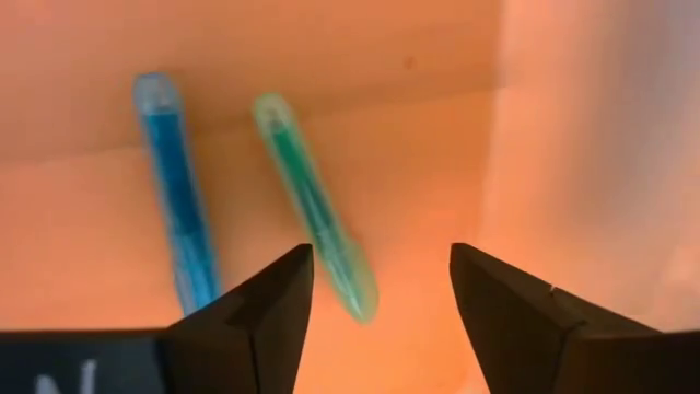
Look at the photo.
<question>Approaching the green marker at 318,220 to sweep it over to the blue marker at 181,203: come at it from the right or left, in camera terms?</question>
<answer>right</answer>
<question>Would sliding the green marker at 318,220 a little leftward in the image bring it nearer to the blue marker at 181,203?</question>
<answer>yes</answer>
